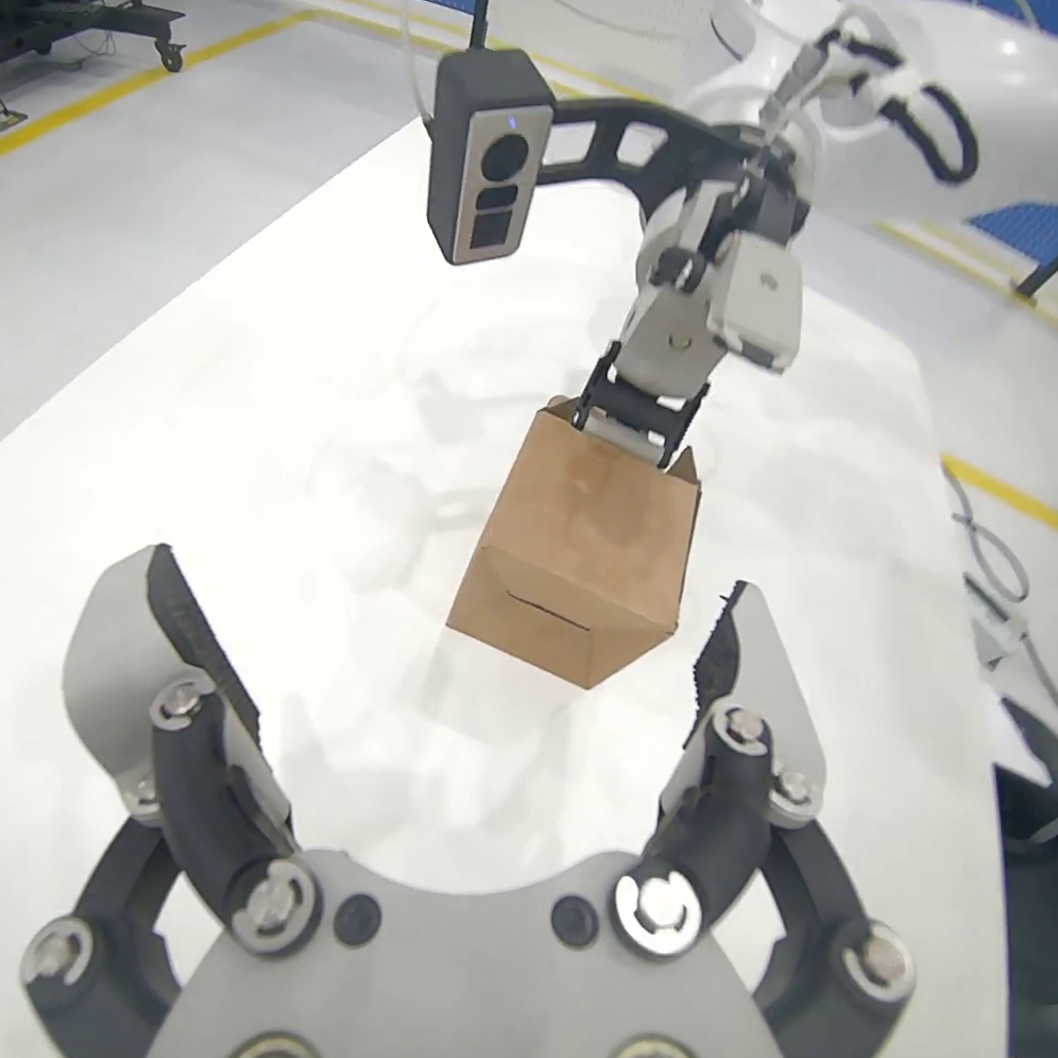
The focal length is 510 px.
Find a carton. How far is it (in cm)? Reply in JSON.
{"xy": [585, 532], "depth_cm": 20.2}
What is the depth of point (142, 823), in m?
0.074
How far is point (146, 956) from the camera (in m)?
0.067
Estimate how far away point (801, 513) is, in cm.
35.9
